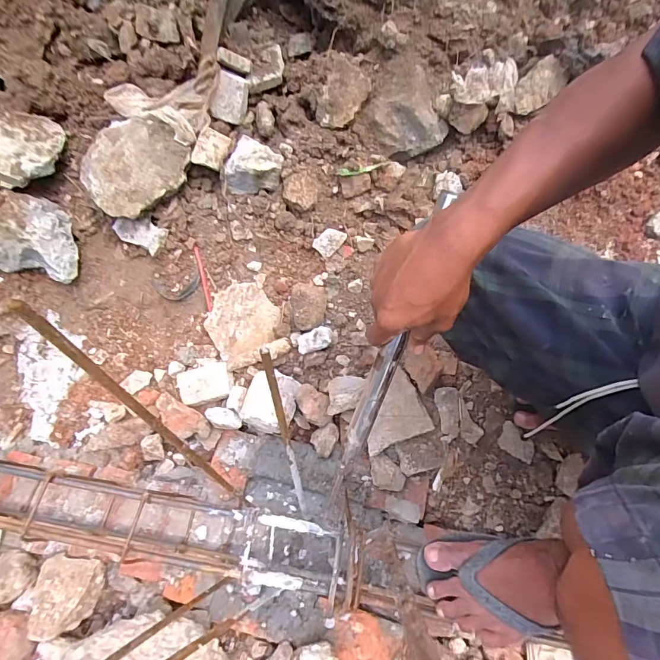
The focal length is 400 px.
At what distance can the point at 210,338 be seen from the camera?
0.830 meters

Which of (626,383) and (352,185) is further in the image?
(352,185)

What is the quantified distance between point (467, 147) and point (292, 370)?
0.570 meters

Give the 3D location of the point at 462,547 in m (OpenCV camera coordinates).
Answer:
(0.164, 0.270, 0.493)

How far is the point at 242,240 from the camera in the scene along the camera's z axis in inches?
33.05

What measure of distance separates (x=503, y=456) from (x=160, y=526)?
62.7cm

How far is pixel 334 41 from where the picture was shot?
2.538ft

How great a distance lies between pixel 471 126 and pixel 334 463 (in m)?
0.689

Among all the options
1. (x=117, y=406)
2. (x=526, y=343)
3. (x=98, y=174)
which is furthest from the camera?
(x=117, y=406)

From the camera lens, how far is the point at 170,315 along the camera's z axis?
2.810 ft

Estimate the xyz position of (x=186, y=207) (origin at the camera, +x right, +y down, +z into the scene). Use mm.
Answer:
(-292, -250, 811)

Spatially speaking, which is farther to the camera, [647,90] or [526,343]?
[526,343]

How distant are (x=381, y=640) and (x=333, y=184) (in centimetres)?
80.7

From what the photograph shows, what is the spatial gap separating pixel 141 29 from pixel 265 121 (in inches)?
10.58

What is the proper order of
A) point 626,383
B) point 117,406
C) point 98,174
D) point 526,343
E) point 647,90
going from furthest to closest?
point 117,406
point 98,174
point 526,343
point 626,383
point 647,90

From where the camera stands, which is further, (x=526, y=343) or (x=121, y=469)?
(x=121, y=469)

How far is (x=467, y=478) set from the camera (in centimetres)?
73.4

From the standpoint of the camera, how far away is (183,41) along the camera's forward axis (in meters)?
0.748

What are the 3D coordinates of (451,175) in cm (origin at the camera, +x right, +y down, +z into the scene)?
(23.4, -29.8, 76.6)

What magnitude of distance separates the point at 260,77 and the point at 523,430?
839 mm

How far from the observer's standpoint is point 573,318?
43.4 cm

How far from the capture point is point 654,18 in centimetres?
81.4

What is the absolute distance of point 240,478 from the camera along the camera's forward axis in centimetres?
74.0
